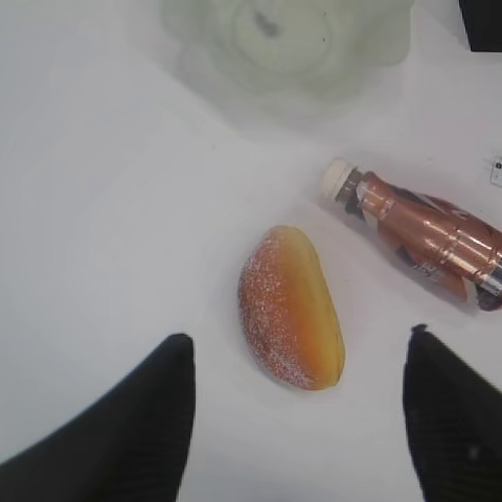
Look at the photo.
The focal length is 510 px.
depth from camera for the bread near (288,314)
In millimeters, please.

326 mm.

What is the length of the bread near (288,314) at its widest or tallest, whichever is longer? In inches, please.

4.1 in.

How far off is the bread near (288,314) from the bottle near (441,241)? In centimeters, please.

12.7 cm.

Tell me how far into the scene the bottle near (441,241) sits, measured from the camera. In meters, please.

0.371 m.

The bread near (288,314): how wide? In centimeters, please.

6.1 cm.

